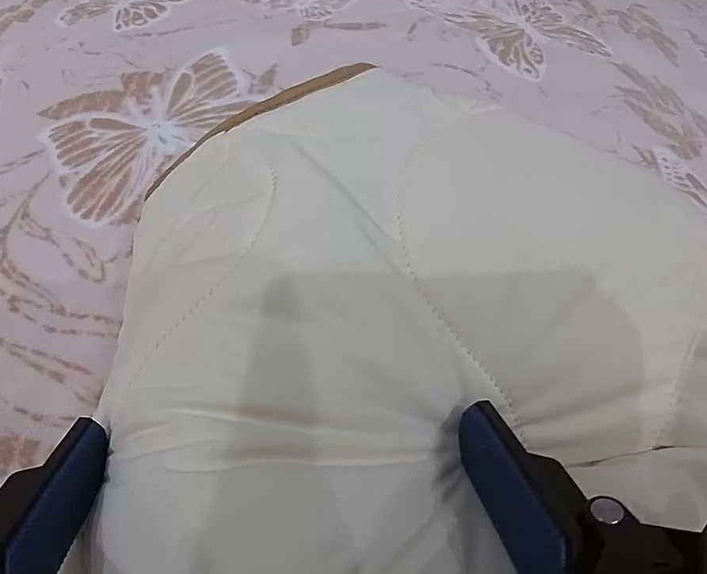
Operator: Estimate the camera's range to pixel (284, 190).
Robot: About 12.9 cm
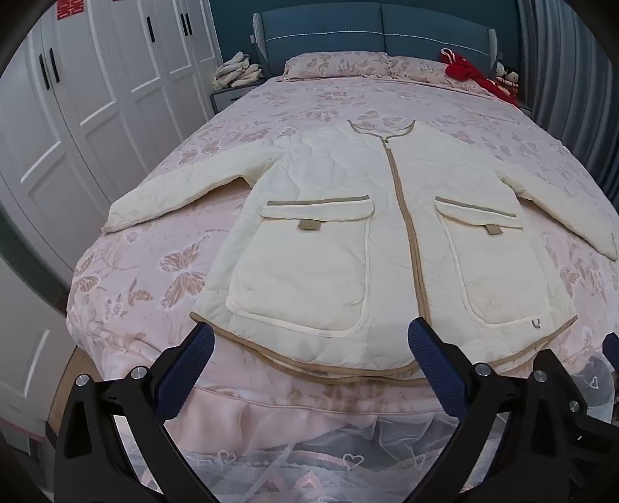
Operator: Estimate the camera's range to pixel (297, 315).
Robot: About 23.3 cm
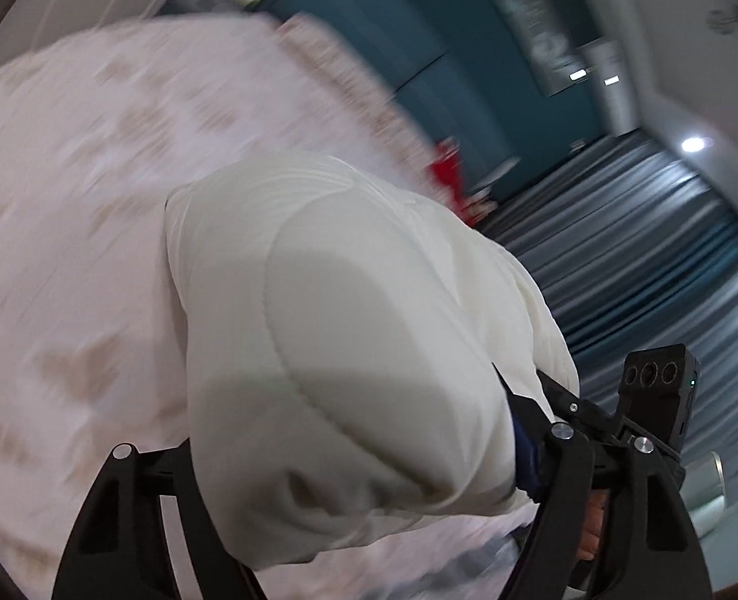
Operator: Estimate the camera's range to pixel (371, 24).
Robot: About 118.7 cm
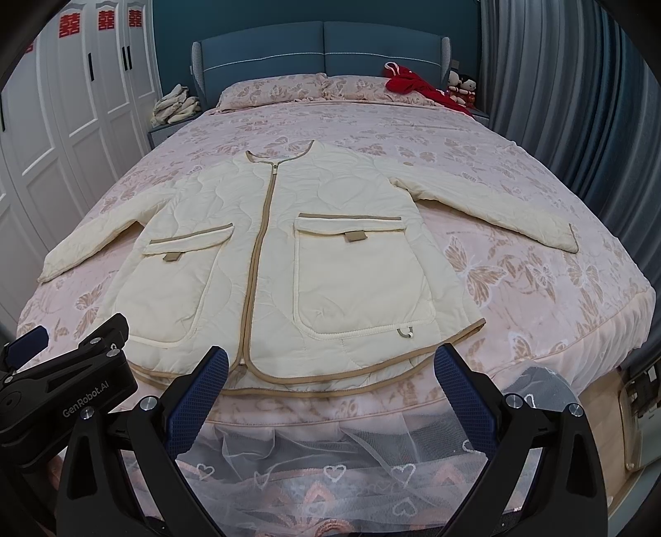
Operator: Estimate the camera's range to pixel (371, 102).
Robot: About 122.0 cm
